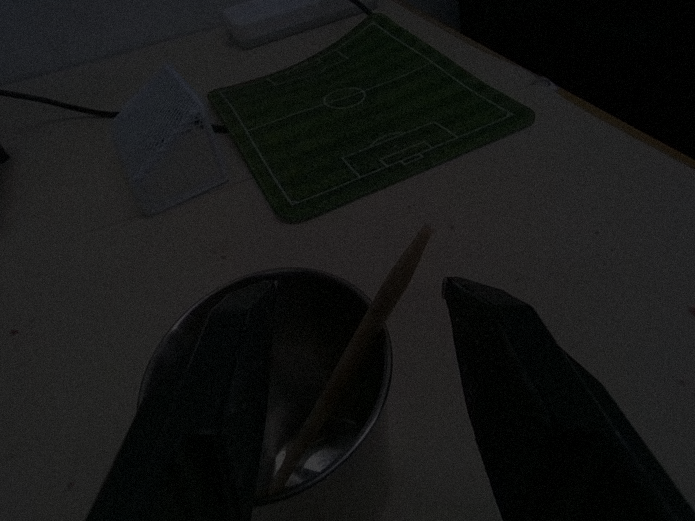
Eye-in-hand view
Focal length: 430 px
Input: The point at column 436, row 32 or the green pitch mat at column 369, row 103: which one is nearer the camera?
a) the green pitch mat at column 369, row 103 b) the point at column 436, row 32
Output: a
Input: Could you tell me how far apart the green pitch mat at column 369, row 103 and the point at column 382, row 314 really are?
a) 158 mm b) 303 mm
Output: b
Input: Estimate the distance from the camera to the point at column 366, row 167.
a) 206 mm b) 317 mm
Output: b
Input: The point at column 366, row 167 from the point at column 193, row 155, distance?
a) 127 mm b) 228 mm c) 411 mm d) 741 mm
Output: a
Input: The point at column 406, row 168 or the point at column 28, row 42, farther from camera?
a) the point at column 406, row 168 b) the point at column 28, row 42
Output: b
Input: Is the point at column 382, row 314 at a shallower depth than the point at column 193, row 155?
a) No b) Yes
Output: b
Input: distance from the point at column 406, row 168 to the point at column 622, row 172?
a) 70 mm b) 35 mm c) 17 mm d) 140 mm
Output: d
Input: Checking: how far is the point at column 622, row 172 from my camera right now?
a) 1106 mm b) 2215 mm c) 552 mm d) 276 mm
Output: d
